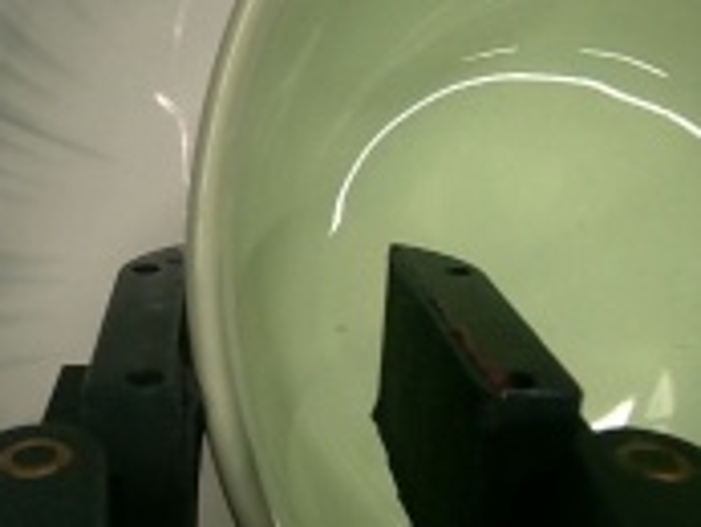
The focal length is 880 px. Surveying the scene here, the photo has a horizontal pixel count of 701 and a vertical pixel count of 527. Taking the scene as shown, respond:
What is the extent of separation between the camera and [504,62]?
0.629 feet

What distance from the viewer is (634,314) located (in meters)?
0.202

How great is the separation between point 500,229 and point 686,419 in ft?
0.187

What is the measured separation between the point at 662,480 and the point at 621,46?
0.139 metres

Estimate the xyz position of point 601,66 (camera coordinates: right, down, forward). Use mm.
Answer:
(52, -41, 197)

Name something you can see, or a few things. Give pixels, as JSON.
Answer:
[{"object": "shallow plate", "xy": [42, 172]}]

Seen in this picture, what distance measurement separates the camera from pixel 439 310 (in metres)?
0.091

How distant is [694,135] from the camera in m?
0.203

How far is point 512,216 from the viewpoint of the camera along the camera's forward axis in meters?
0.196

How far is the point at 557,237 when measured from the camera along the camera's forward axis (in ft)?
0.652

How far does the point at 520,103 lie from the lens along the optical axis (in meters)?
0.195

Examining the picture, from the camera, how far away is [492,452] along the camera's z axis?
7.7cm

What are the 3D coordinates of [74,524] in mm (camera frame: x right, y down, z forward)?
(-20, 19, 61)
